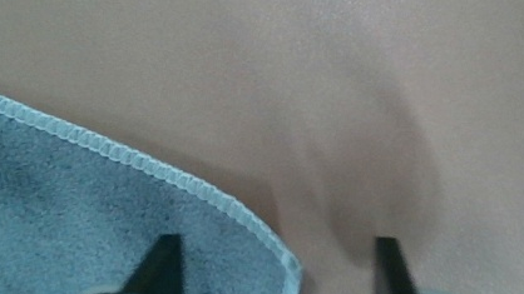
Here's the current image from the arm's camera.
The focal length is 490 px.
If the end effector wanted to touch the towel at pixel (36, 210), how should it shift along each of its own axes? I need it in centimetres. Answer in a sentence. Your fingertips get to the towel at pixel (36, 210) if you move the hand 8.2 cm to the left, 1.7 cm up and 0.0 cm forward.
